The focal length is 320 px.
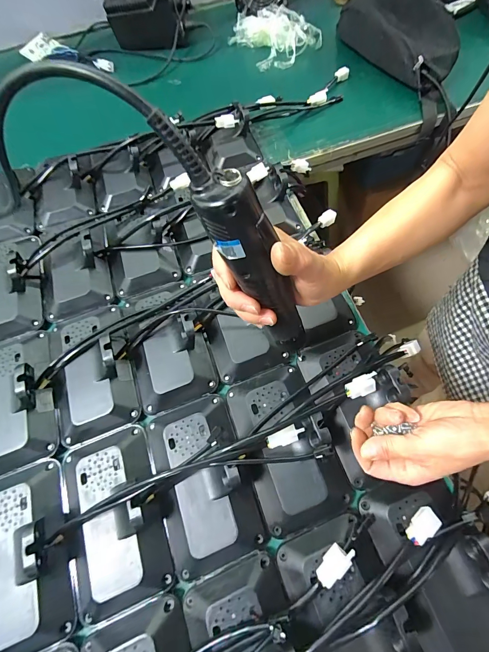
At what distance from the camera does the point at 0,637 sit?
330mm

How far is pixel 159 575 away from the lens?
33.3cm

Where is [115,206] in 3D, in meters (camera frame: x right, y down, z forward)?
(-0.197, -0.193, 0.527)

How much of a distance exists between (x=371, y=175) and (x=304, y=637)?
1.071 meters

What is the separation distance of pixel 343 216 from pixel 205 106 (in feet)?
1.818

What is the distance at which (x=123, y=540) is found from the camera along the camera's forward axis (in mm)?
341

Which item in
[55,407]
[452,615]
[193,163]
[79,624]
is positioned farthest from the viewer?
[55,407]

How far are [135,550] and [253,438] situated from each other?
15.7 cm

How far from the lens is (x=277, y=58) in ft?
2.062

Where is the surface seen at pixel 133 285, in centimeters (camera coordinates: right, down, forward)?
(-14.3, -5.7, 45.3)

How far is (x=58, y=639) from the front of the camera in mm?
332

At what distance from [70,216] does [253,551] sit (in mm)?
514

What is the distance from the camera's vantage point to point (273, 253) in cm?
20.4

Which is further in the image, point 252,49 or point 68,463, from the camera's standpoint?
point 252,49

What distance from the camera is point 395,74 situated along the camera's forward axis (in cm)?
55.9

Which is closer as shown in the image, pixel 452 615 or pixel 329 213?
pixel 452 615

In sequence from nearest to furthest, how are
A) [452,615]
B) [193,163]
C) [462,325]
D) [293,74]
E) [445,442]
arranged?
[193,163], [445,442], [452,615], [462,325], [293,74]

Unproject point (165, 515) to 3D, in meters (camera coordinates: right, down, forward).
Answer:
(-0.075, 0.191, 0.353)

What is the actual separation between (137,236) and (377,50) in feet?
1.903

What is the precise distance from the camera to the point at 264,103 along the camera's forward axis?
0.559 meters

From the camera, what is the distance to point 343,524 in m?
0.320

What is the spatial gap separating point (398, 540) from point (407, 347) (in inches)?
7.84

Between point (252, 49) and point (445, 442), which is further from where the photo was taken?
point (252, 49)
